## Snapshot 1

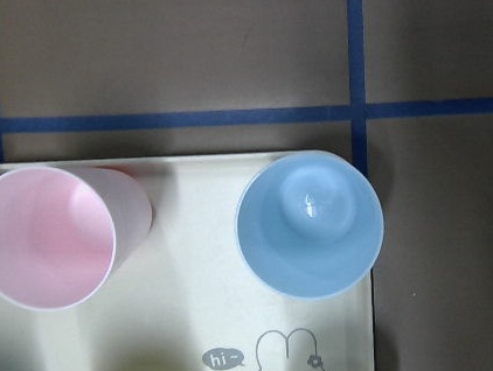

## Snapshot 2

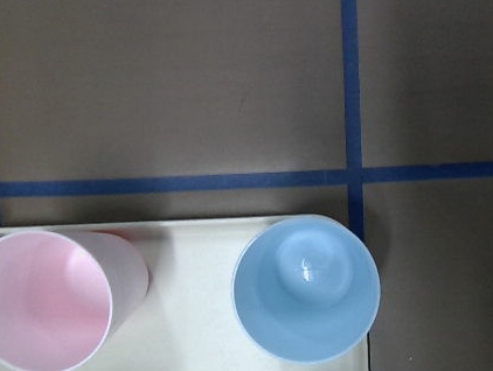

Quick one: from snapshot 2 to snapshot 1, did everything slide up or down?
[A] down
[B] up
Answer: B
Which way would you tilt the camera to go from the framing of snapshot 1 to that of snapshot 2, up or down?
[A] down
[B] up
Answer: B
